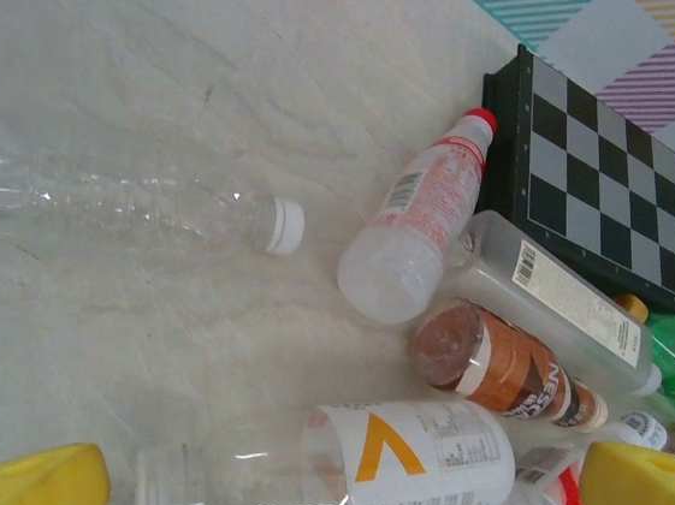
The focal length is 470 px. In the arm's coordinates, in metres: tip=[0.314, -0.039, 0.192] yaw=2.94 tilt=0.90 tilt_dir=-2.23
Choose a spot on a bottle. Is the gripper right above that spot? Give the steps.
Bottle: pixel (390, 267)
Where the gripper would land: (193, 457)
Error right in the image ≈ 0.090 m
Error up in the image ≈ 0.095 m
Image right, in the arm's axes = (cos(yaw), sin(yaw)) = (cos(2.94), sin(2.94)) = (-0.980, 0.200)
Image up, in the arm's axes = (-sin(yaw), cos(yaw)) = (-0.200, -0.980)
Move = error right × image right + error up × image up = 0.090 × (-0.980, 0.200) + 0.095 × (-0.200, -0.980) = (-0.107, -0.075) m
Goal = tip + move = (0.314, -0.039) + (-0.107, -0.075) = (0.207, -0.114) m
Length of the move = √((-0.107)² + (-0.075)²) = 0.131 m
Lined up (within 0.02 m)? 0.131 ≥ 0.02, so no
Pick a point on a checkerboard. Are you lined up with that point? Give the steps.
Checkerboard: pixel (593, 186)
Where the gripper would land: (193, 457)
Error right in the image ≈ 0.305 m
Error up in the image ≈ 0.206 m
Image right, in the arm's axes = (cos(yaw), sin(yaw)) = (cos(2.94), sin(2.94)) = (-0.980, 0.200)
Image up, in the arm's axes = (-sin(yaw), cos(yaw)) = (-0.200, -0.980)
Move = error right × image right + error up × image up = 0.305 × (-0.980, 0.200) + 0.206 × (-0.200, -0.980) = (-0.340, -0.141) m
Goal = tip + move = (0.314, -0.039) + (-0.340, -0.141) = (-0.026, -0.180) m
Length of the move = √((-0.340)² + (-0.141)²) = 0.368 m
Lined up (within 0.02 m)? 0.368 ≥ 0.02, so no
